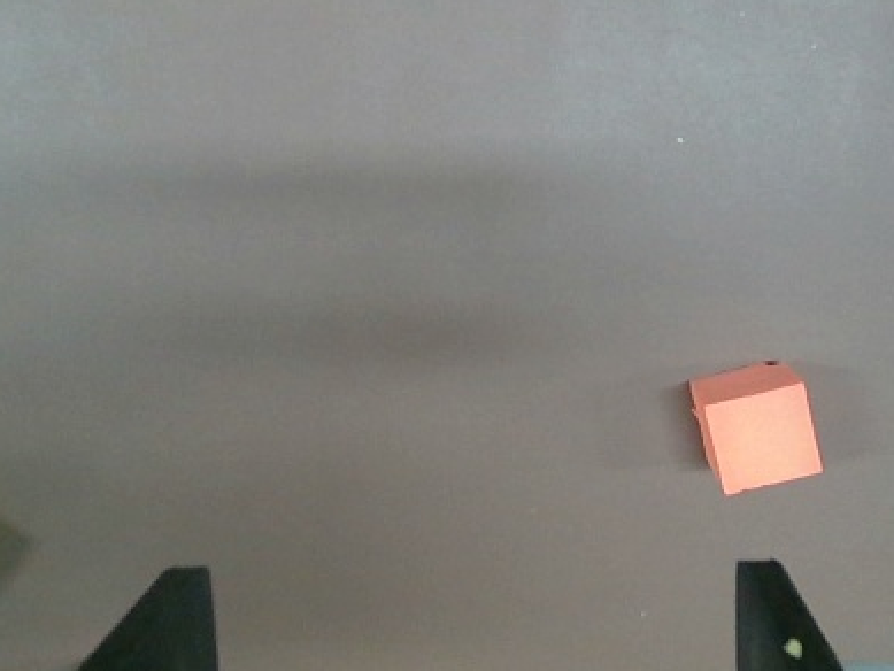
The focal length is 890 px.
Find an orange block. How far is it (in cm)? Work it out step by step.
Pixel: (752, 410)
Edges: (742, 367), (769, 484)
Apparent size = √((769 − 742)² + (484 − 367)²) = 120 px
Real size ≈ 7.6 cm
Distance = focal length × real size / apparent size = 890 × 7.6 / 120 = 56.4 cm
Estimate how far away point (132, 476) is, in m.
0.616
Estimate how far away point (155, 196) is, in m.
0.586
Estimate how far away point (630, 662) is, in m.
0.627
